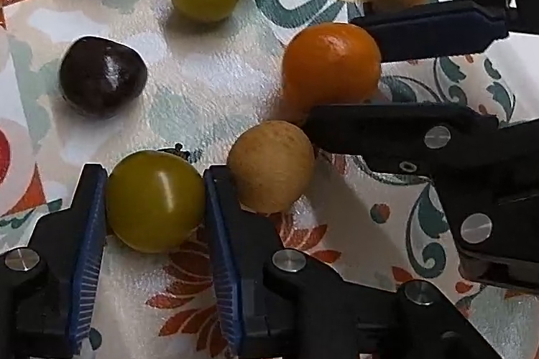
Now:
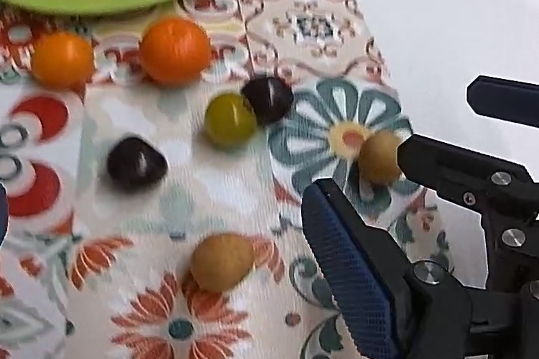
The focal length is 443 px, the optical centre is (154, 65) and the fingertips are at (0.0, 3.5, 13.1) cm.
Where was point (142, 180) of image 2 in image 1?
[118, 95]
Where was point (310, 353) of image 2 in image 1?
[418, 247]
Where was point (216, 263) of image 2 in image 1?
[267, 170]
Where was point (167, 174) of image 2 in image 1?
[147, 77]
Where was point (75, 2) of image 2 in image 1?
out of view
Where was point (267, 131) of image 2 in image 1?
out of view
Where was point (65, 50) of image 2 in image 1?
out of view
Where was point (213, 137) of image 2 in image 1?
[189, 14]
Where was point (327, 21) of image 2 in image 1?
out of view
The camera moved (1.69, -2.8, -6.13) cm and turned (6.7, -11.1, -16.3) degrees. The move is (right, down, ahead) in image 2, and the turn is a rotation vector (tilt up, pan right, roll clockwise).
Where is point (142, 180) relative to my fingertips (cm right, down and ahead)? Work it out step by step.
Same point in image 1: (118, 95)
Lens distortion: small
Without the rotation = (118, 95) rotated by (-6.7, 11.1, 16.3) degrees = (189, 148)
Disparity in x = 189 - 142 = 47 px
Pixels from centre = 189 - 154 = 35 px
Depth = (focal length × move right - pixels from centre × move ahead) / disparity = (443 × 1.69 - 35 × (-6.13)) / 47 = (748.67 - (-214.55)) / 47 = 963.22 / 47 = 20.5 cm
Right of the camera ≈ -0.6 cm
Down from the camera ≈ 5.5 cm
From the fingertips = (right, down, depth) - fingertips = (-0.6, 5.5, 20.5) - (0.0, 3.5, 13.1) = (-0.6, 2.0, 7.4) cm
Would the fingertips close on that exact spot? no
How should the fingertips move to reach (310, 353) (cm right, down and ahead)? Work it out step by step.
Same point in image 1: (418, 247)
Lens distortion: significant, but it mostly cancels in the depth
Without the rotation = (418, 247) rotated by (-6.7, 11.1, 16.3) degrees = (488, 441)
Disparity in x = 488 - 310 = 178 px
Pixels from centre = 488 - 154 = 334 px
Depth = (focal length × move right - pixels from centre × move ahead) / disparity = (443 × 1.69 - 334 × (-6.13)) / 178 = (748.67 - (-2047.42)) / 178 = 2796.09 / 178 = 15.7 cm
Right of the camera ≈ 6.9 cm
Down from the camera ≈ 12.8 cm
From the fingertips = (right, down, depth) - fingertips = (6.9, 12.8, 15.7) - (0.0, 3.5, 13.1) = (6.9, 9.3, 2.6) cm
Would the fingertips close on that exact spot? no
